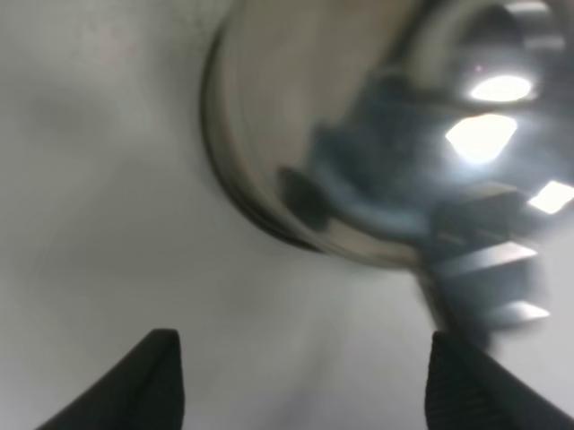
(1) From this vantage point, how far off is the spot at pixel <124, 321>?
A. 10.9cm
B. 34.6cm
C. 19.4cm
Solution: C. 19.4cm
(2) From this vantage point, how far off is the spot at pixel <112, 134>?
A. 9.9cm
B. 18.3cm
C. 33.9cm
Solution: B. 18.3cm
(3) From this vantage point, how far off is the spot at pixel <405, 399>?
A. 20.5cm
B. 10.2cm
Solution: A. 20.5cm
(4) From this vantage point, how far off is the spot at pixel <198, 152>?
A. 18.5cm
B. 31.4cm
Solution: A. 18.5cm
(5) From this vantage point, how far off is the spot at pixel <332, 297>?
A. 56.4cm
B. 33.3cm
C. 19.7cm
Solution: C. 19.7cm
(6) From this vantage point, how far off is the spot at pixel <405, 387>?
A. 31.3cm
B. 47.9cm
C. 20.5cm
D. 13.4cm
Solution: C. 20.5cm
